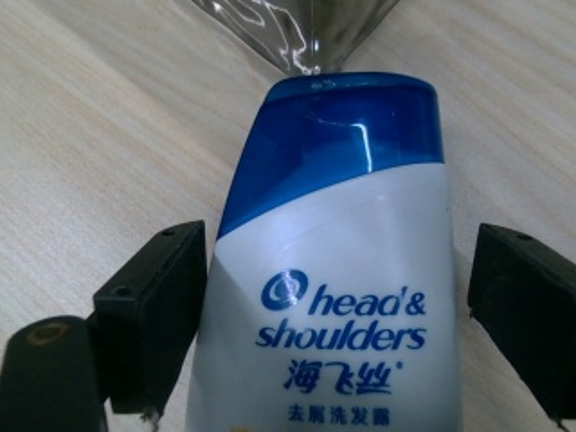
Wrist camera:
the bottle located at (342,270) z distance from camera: 76 mm
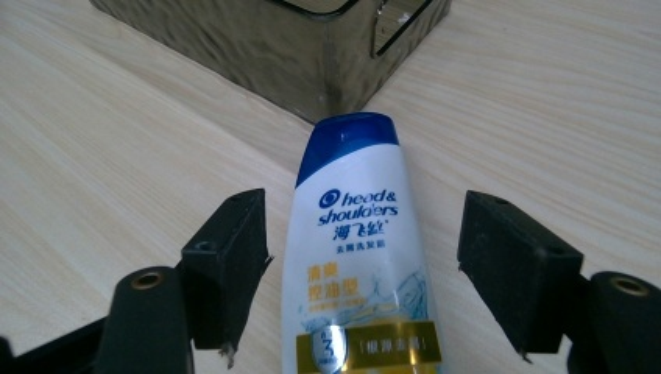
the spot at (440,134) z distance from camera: 198 mm
